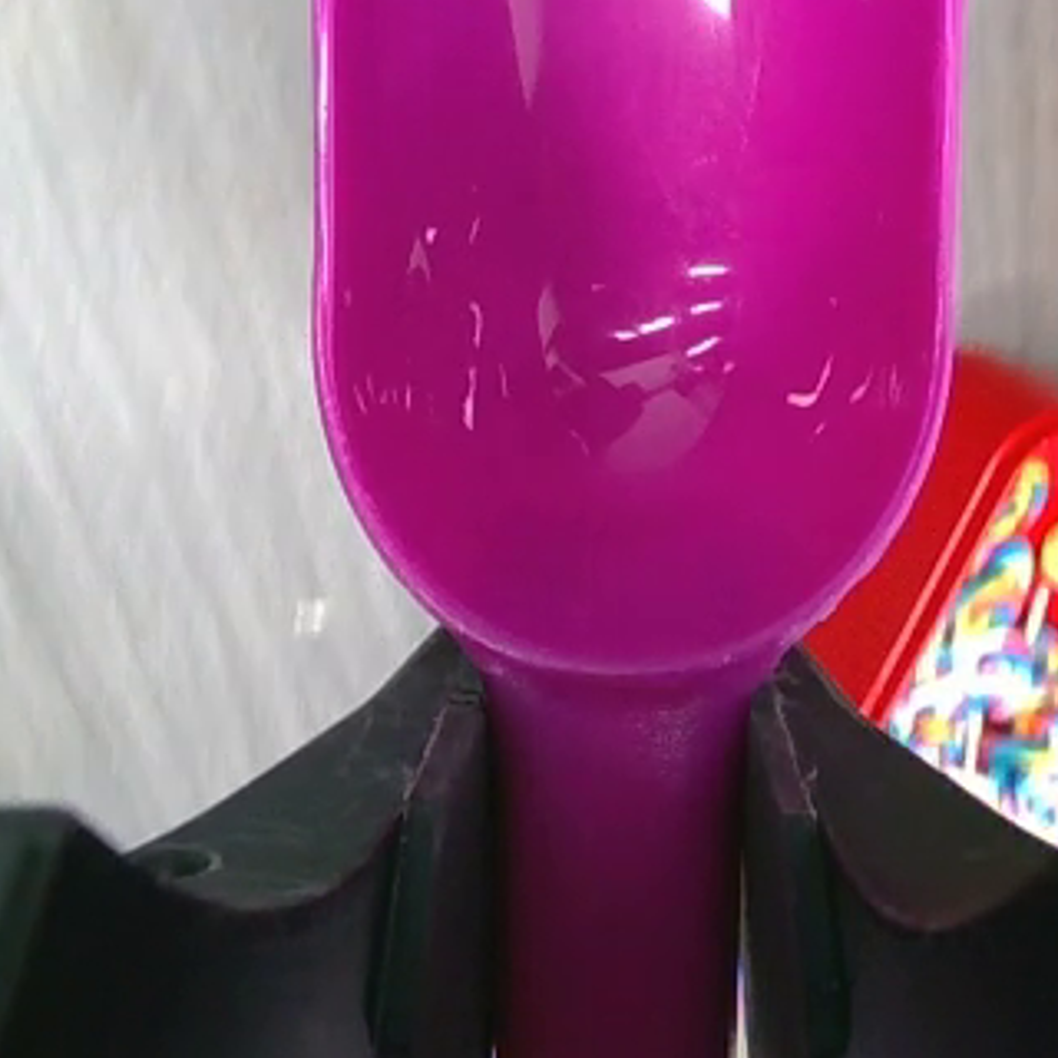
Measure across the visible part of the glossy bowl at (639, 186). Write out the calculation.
Physical span ≈ 5.2 cm
Edge pixels: (342, 482), (920, 482)
Span in the image = 920 − 342 = 578 px
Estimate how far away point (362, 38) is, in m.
0.12
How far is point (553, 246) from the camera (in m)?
0.14
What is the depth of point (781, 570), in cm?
11.9
